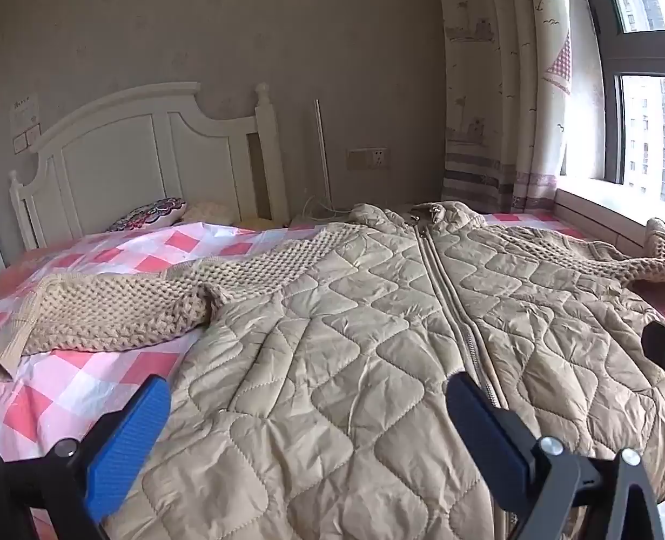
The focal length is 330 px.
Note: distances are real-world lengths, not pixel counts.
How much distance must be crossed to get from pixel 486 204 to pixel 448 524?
3.282ft

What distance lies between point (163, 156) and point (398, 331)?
1272 millimetres

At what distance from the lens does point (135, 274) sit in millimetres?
422

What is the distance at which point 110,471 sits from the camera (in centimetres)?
5.5

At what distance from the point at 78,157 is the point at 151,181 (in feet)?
1.457

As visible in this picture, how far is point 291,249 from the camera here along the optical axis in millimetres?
500

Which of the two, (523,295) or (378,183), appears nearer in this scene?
(523,295)

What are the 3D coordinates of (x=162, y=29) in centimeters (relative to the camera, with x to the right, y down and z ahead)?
(-67.8, -101.9, 98.5)

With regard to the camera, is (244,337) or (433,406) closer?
(433,406)

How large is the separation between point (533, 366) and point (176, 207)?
1145mm

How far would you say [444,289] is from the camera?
37.9cm

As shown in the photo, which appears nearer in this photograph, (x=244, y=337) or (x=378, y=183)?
(x=244, y=337)

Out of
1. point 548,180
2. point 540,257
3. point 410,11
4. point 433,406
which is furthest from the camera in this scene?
point 410,11

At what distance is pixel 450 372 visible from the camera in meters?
0.238

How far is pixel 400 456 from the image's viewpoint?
177 millimetres

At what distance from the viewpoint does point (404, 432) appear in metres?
0.192

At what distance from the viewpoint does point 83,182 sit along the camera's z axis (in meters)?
1.194

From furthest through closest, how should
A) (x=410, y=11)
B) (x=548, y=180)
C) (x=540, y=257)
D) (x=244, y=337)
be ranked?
(x=410, y=11), (x=548, y=180), (x=540, y=257), (x=244, y=337)

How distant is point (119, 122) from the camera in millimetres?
1107

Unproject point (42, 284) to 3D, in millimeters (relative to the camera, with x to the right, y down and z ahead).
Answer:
(-379, 14, 315)

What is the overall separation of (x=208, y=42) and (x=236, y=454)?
140.2cm

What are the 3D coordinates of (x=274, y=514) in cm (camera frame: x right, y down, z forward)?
(-3.0, 13.8, 14.9)

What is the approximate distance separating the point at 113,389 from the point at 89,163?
139.4 centimetres
